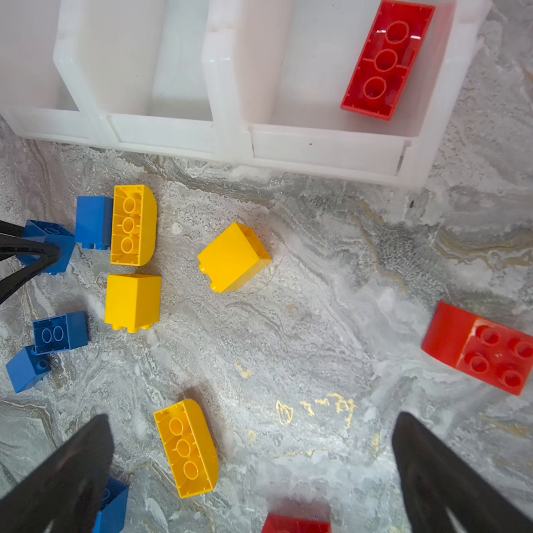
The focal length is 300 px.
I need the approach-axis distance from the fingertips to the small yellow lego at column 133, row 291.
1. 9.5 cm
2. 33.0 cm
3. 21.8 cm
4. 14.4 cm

4

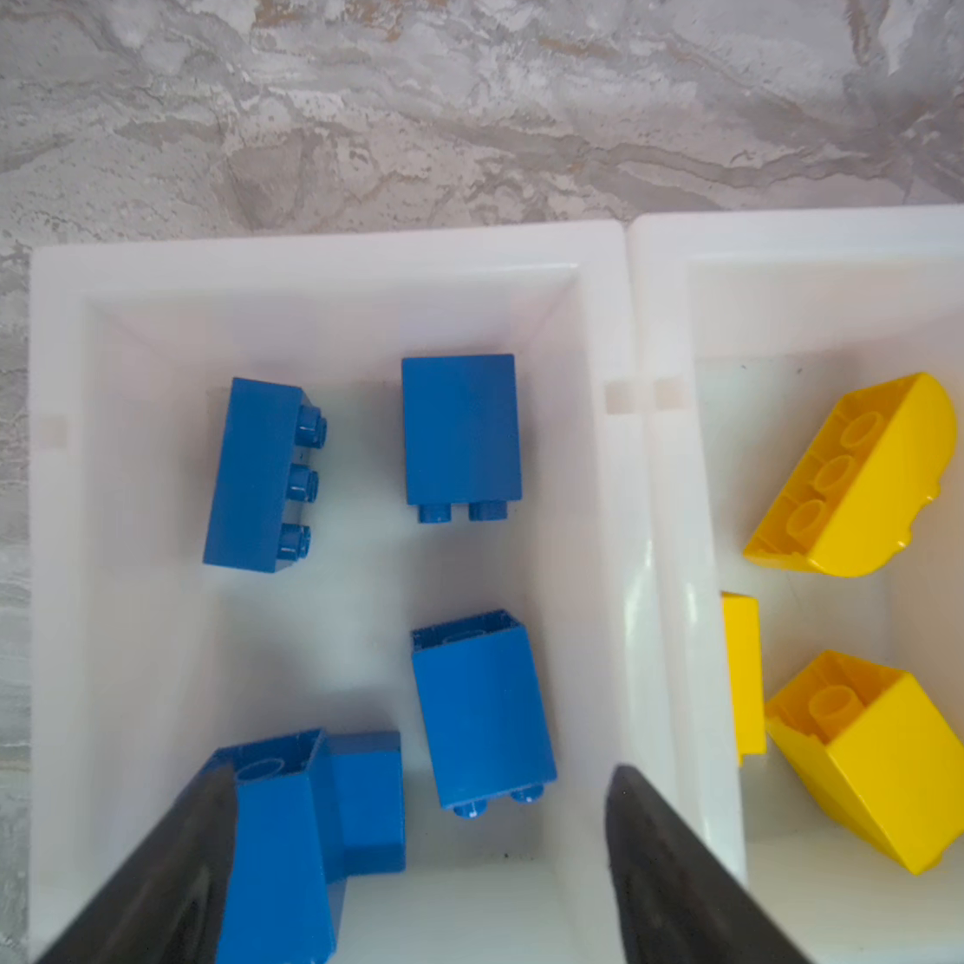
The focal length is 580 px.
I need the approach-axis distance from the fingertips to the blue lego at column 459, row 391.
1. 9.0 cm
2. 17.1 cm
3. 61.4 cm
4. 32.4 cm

1

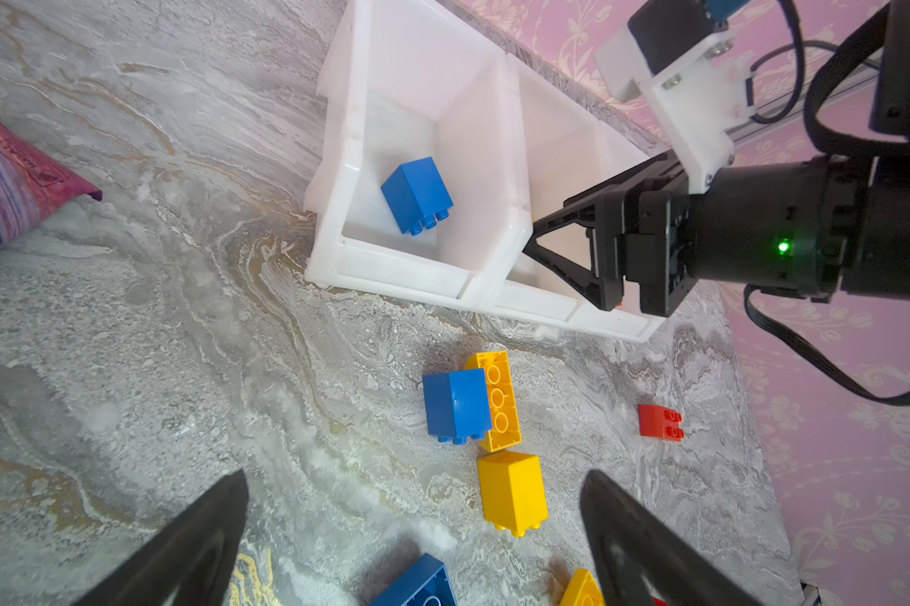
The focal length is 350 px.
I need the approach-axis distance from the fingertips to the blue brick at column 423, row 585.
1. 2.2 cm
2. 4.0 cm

2

